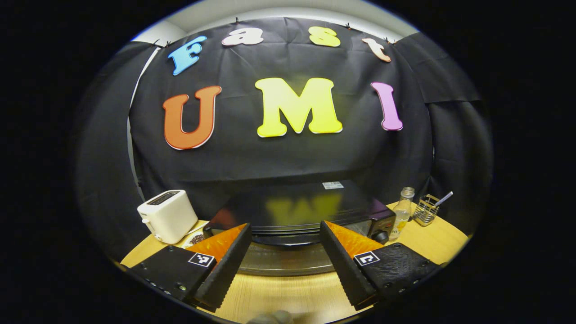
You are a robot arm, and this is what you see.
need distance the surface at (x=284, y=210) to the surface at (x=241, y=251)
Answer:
13.1cm
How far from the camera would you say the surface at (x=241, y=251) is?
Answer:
10.2cm
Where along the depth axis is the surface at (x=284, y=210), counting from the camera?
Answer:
22.8cm
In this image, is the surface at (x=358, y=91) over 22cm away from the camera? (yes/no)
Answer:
yes
